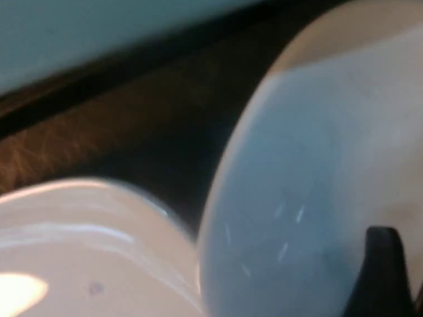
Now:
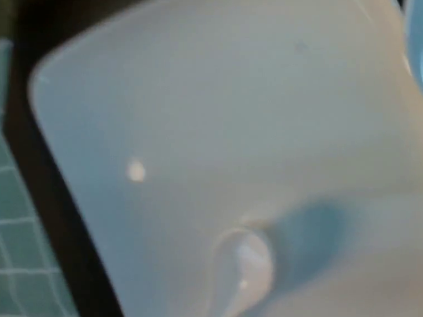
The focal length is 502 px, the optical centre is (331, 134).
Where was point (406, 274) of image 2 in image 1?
out of view
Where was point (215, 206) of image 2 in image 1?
out of view
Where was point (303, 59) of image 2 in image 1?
[98, 291]
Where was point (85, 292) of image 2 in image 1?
out of view
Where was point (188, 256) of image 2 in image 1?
out of view
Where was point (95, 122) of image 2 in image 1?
out of view
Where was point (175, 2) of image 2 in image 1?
out of view
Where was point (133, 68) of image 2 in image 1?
out of view
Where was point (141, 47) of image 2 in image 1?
out of view
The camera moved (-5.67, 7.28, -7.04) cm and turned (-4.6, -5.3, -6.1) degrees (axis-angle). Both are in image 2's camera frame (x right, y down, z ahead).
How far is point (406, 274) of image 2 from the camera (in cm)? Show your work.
Match in image 1: out of view, so can't triangulate
Estimated depth ≈ 27.8 cm
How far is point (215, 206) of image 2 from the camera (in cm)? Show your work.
Match in image 1: out of view, so can't triangulate
Estimated depth ≈ 30.5 cm
